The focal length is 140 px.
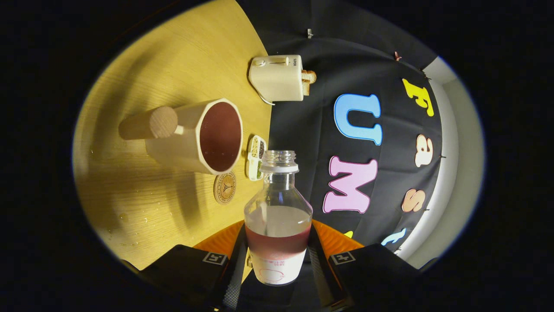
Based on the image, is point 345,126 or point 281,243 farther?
point 345,126

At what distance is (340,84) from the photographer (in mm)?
641

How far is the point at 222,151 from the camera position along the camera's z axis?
5.49 inches

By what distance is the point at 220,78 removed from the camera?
9.25 inches

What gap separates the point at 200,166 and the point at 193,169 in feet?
0.057

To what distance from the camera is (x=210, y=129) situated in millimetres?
137

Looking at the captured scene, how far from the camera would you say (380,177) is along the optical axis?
65.9 centimetres

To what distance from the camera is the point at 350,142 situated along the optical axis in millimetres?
666

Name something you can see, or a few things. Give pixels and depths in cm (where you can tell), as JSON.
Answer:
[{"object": "faceted cup", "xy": [203, 136]}, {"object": "wood-grain table", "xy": [143, 207]}, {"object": "round coaster", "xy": [225, 187], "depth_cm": 27.5}]

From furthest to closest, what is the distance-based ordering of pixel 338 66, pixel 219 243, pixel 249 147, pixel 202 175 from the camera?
pixel 338 66
pixel 249 147
pixel 202 175
pixel 219 243

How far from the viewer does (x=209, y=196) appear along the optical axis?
23.2cm

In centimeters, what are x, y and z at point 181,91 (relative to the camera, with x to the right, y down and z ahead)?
(-15.0, -12.1, 14.8)

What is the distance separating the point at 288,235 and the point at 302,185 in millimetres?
635

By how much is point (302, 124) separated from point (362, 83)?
19.57 inches

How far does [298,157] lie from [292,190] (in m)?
0.603

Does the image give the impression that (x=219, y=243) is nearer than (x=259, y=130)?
Yes

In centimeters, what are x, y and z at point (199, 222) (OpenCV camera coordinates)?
(-14.1, 12.1, 19.2)

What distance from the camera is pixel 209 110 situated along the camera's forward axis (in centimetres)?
10.3
